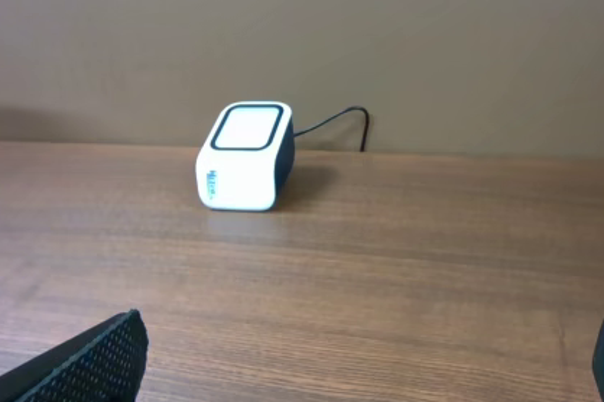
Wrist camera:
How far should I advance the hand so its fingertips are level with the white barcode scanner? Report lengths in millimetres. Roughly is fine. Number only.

376

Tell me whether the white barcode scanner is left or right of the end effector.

left

